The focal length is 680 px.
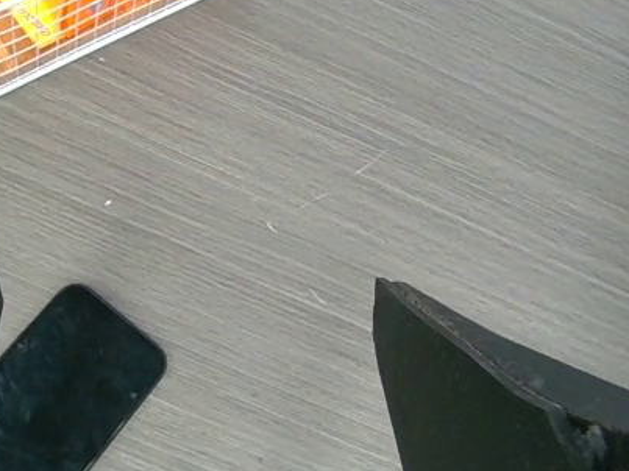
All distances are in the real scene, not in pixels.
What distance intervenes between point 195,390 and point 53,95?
18.8 cm

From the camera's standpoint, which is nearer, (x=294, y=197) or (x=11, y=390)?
(x=11, y=390)

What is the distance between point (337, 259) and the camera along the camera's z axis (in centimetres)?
40.8

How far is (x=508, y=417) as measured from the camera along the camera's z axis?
94 millimetres

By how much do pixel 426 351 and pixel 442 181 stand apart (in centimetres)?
33.5

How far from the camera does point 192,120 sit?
15.74 inches

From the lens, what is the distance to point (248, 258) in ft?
1.276

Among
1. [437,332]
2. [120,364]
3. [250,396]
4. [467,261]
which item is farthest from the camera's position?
[467,261]

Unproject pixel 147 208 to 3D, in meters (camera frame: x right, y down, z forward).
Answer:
(-0.096, -0.015, 0.376)

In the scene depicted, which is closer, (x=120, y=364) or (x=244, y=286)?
(x=120, y=364)

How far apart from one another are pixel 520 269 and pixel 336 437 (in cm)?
16.2

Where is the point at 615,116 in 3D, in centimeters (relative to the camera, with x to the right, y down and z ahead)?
(20.7, -8.4, 51.1)

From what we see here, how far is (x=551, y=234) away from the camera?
46.5cm

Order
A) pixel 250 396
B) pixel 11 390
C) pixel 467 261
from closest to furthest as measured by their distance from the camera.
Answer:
pixel 11 390, pixel 250 396, pixel 467 261

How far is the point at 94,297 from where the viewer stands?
13.77 inches

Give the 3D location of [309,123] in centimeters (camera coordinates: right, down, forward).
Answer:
(-0.4, -7.0, 42.7)

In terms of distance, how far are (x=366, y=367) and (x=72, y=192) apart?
0.635 ft

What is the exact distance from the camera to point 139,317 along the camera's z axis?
35.8 cm

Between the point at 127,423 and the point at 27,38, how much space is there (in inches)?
8.76

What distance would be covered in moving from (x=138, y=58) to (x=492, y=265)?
254 millimetres

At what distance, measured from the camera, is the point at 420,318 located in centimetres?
12.7

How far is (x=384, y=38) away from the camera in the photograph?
0.464 m

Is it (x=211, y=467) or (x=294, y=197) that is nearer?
(x=211, y=467)
